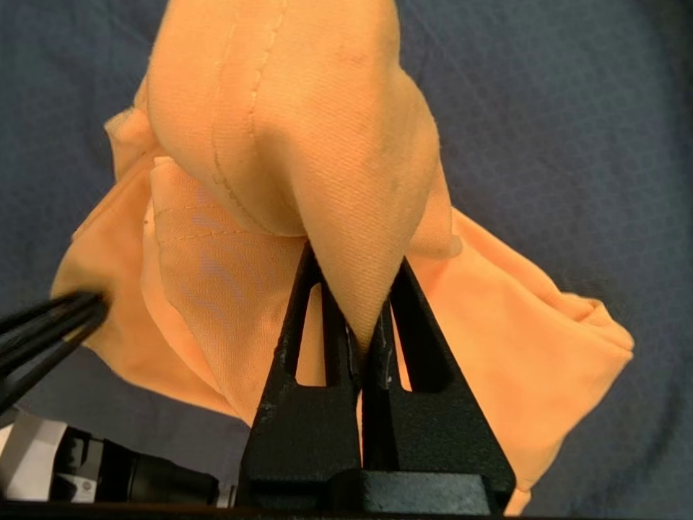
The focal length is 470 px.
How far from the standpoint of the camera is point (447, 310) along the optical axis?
0.742ft

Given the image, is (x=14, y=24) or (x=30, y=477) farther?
(x=30, y=477)

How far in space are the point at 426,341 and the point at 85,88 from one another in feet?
0.767

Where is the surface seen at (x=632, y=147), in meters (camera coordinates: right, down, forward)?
(0.144, -0.057, 0.246)

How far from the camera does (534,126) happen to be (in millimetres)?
245

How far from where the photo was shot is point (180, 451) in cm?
27.4

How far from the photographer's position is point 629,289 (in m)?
0.248

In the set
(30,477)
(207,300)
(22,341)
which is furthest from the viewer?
(30,477)

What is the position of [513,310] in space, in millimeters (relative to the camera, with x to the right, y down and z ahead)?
(77, 23, 223)

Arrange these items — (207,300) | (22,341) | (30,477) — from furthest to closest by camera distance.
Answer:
(30,477) → (22,341) → (207,300)

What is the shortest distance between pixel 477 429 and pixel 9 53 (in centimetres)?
28.9

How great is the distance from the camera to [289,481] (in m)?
0.067

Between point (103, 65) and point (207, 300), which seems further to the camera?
point (103, 65)

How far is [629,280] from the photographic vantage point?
24.8cm

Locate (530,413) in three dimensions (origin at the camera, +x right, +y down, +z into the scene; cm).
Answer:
(8.4, 7.1, 22.1)

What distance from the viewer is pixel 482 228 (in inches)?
9.80

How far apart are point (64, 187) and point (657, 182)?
0.309 meters

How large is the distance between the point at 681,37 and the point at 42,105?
0.326 meters

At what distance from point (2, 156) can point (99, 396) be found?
0.481 ft

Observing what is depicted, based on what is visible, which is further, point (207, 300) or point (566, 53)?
point (566, 53)

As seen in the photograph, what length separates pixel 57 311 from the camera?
7.92 inches

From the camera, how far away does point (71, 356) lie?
26.2 centimetres

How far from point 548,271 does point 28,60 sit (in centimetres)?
29.8
